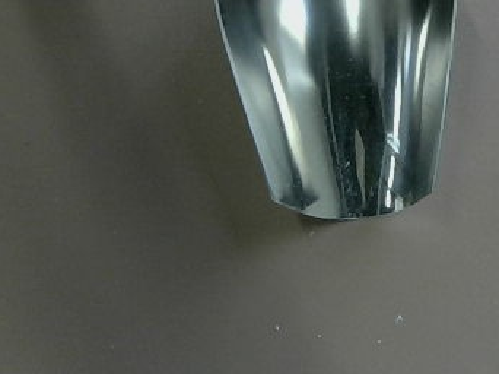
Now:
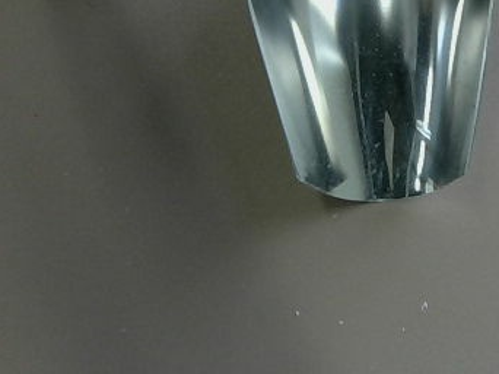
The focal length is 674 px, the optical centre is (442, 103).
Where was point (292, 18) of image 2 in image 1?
[264, 46]
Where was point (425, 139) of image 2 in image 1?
[395, 154]
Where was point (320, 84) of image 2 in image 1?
[292, 108]
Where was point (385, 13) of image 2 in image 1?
[354, 39]
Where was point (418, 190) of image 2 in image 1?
[388, 207]
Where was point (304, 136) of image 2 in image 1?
[278, 158]
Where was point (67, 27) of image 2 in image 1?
[56, 58]
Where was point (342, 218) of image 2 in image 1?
[318, 236]
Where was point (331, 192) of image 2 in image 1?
[306, 211]
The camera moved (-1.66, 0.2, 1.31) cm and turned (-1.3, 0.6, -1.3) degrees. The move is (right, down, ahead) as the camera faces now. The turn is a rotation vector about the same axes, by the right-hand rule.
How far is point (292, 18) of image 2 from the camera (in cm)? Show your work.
Same point in image 1: (264, 46)
Lens distortion: small
Corrected for the turn = (264, 46) rotated by (1.3, -0.6, 1.3) degrees = (258, 26)
Shift in x = 258 - 292 = -34 px
Pixels from centre = 258 - 442 = -184 px
Depth = (focal length * move right - pixels from centre * move ahead) / shift = (674 * (-1.66) - (-184) * 1.31) / (-34) = (-1118.84 - (-241.04)) / (-34) = -877.8 / (-34) = 25.8 cm
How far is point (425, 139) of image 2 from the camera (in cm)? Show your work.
Same point in image 1: (395, 154)
Lens distortion: small
Corrected for the turn = (395, 154) rotated by (1.3, -0.6, 1.3) degrees = (387, 138)
Shift in x = 387 - 425 = -38 px
Pixels from centre = 387 - 442 = -55 px
Depth = (focal length * move right - pixels from centre * move ahead) / shift = (674 * (-1.66) - (-55) * 1.31) / (-38) = (-1118.84 - (-72.05)) / (-38) = -1046.79 / (-38) = 27.5 cm
